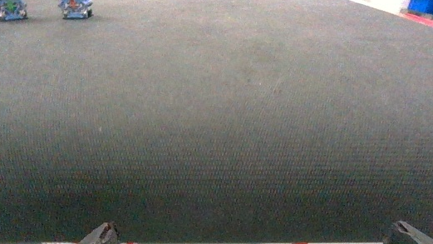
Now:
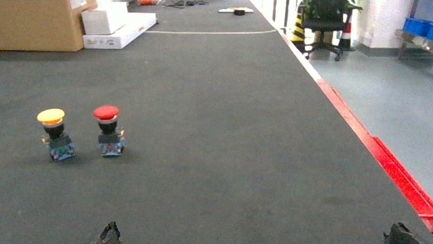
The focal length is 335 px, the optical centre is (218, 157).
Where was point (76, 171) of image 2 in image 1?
[25, 24]
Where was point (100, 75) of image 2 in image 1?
out of view
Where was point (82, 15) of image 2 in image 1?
out of view
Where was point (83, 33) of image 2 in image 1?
out of view
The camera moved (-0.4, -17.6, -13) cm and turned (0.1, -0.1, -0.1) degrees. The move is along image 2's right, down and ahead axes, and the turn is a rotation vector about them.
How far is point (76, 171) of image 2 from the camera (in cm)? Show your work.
In image 1: (25, 24)
Lens distortion: small
Corrected for the turn = (25, 24) rotated by (-0.1, 0.1, 0.1) degrees = (26, 24)
Disparity in y = 24 − 171 = -147 px
Pixels from centre = 24 − 157 = -133 px
Depth = (focal length × move down − pixels from centre × move ahead) / disparity = (335 × (-17.6) − (-133) × (-13)) / (-147) = (-5896 − 1729) / (-147) = -7625 / (-147) = 51.9 cm
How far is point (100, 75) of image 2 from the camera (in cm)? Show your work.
In image 1: out of view, so can't triangulate
Depth by eye ≈ 94.6 cm
